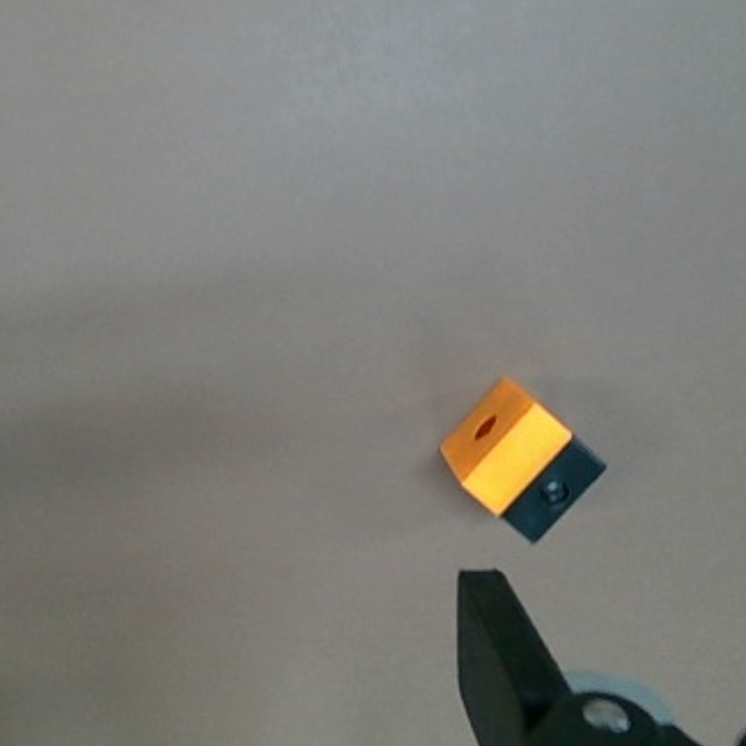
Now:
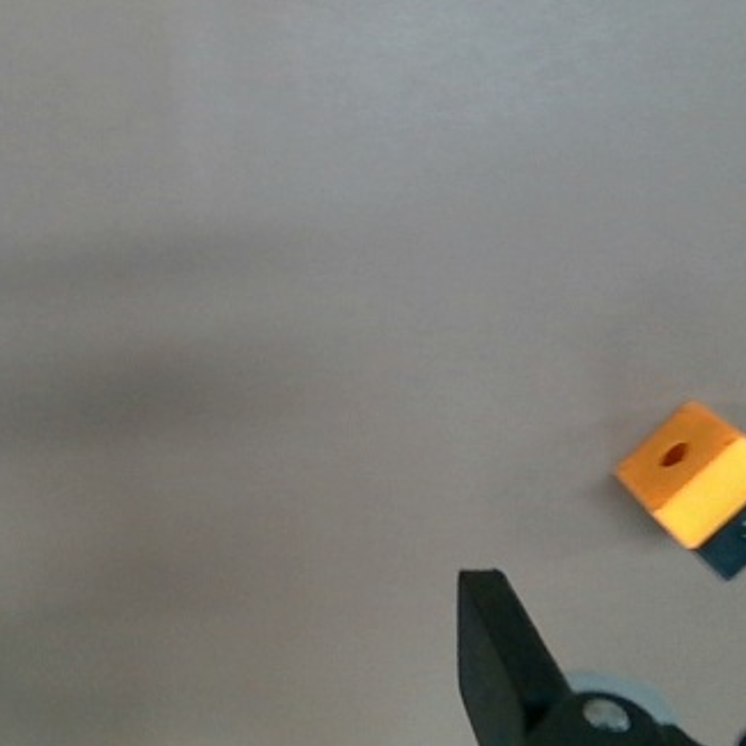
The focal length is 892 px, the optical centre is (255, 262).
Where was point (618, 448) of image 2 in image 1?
[442, 425]
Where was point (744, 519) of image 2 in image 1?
[546, 483]
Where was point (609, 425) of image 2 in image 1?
[431, 405]
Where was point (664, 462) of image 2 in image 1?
[477, 435]
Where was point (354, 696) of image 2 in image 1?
[211, 684]
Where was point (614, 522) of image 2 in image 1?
[444, 497]
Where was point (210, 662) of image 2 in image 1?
[69, 660]
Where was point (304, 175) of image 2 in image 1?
[124, 182]
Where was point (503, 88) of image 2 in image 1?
[305, 90]
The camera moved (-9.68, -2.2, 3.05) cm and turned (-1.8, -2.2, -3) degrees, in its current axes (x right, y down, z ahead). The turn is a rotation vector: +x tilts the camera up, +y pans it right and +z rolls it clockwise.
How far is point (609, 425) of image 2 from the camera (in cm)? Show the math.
Same point in image 1: (431, 405)
Lens distortion: small
Corrected for the turn = (431, 405) rotated by (1.8, 2.2, 3) degrees = (459, 387)
Parallax in x = 459 - 609 = -150 px
Pixels from centre = 459 - 255 = 204 px
Depth = (focal length * move right - pixels from centre * move ahead) / parallax = (892 * (-9.68) - 204 * 3.05) / (-150) = (-8634.56 - 622.2) / (-150) = -9256.76 / (-150) = 61.7 cm
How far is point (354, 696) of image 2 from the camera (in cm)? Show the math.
Same point in image 1: (211, 684)
Lens distortion: small
Corrected for the turn = (211, 684) rotated by (1.8, 2.2, 3) degrees = (225, 648)
Parallax in x = 225 - 354 = -129 px
Pixels from centre = 225 - 255 = -30 px
Depth = (focal length * move right - pixels from centre * move ahead) / parallax = (892 * (-9.68) - (-30) * 3.05) / (-129) = (-8634.56 - (-91.5)) / (-129) = -8543.06 / (-129) = 66.2 cm
